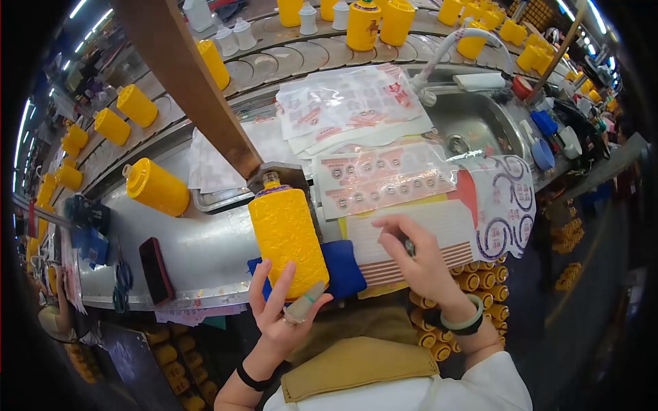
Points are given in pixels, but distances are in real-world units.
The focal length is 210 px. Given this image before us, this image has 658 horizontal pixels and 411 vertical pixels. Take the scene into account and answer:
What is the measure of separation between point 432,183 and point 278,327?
39.7cm

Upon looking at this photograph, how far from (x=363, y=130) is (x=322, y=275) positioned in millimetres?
326

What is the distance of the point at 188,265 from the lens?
14.66 inches

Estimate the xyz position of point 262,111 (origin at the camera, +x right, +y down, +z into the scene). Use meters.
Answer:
(-0.185, -0.222, 0.480)

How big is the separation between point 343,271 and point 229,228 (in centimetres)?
25.4

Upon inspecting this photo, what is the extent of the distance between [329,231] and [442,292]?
0.24 m

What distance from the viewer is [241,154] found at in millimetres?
259

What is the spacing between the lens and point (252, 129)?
46.7 centimetres

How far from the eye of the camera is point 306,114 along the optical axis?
0.46m

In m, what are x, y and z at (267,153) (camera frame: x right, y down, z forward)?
(-0.153, -0.102, 0.451)

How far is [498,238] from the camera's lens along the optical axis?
0.39 meters

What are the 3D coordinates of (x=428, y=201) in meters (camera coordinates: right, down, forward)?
(0.195, 0.005, 0.412)

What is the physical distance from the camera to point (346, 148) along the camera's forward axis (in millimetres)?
446

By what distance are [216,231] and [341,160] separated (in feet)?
1.03

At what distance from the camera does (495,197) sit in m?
0.42

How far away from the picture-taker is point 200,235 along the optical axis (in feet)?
1.31

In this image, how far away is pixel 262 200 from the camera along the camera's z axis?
0.894 ft

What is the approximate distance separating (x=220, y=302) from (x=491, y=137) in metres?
0.94
